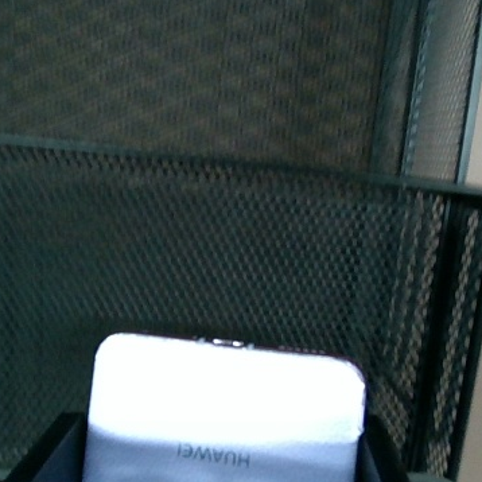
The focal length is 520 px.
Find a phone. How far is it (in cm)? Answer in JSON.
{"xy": [220, 457], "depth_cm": 14.5}
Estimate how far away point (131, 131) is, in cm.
28.7
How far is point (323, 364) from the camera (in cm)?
14.4
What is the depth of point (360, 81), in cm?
28.6
